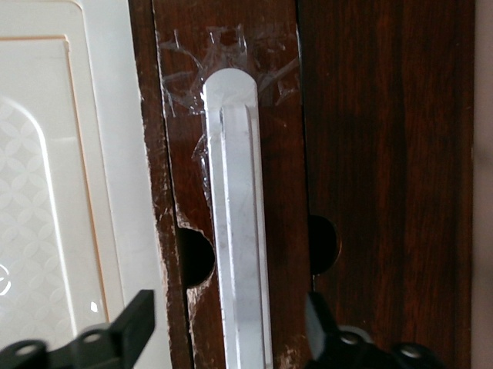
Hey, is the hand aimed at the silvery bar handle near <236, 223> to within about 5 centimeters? Yes
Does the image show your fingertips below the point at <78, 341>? No
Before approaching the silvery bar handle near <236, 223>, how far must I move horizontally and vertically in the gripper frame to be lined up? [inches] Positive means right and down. (0.2, -1.3)
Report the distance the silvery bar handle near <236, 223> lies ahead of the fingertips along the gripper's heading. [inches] 0.3
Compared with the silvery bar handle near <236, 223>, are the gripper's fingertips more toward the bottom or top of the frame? Bottom
